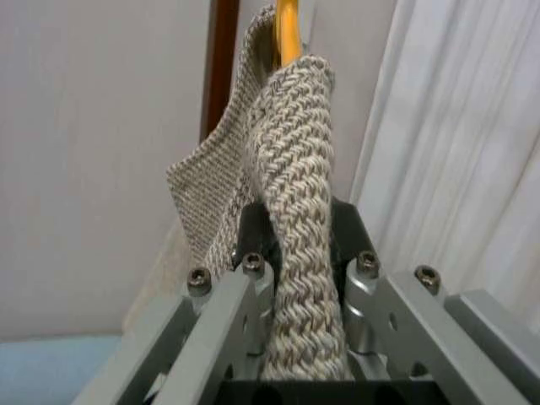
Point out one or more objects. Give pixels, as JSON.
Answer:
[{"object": "yellow hanger", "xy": [287, 29]}]

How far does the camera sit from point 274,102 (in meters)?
0.13

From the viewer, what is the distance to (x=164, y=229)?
62.5 cm

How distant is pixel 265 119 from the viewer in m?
0.13

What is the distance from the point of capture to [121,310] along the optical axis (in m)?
0.67
